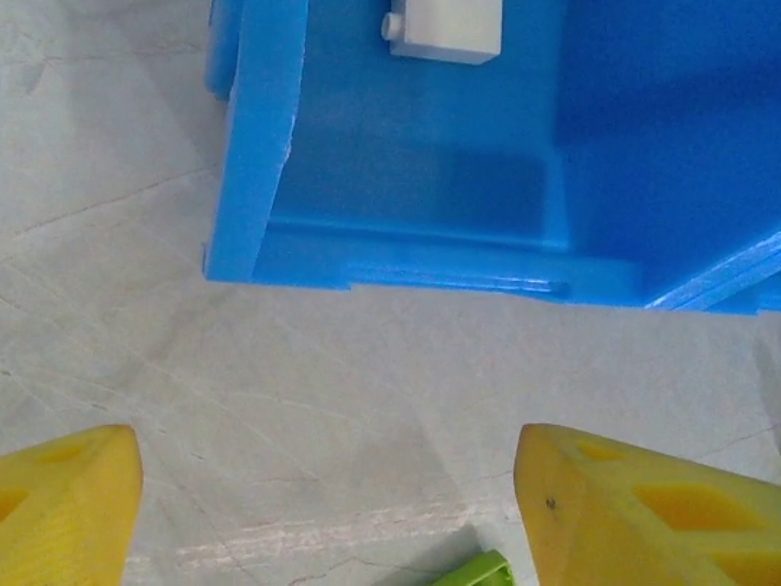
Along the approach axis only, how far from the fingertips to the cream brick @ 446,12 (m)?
The cream brick @ 446,12 is 0.150 m ahead.

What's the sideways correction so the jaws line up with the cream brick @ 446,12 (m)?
Roughly 0.044 m right for the cream brick @ 446,12.

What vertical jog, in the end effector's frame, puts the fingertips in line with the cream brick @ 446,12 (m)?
For the arm to point straight at the cream brick @ 446,12, its up/down shift in the gripper's own frame is 0.058 m up.

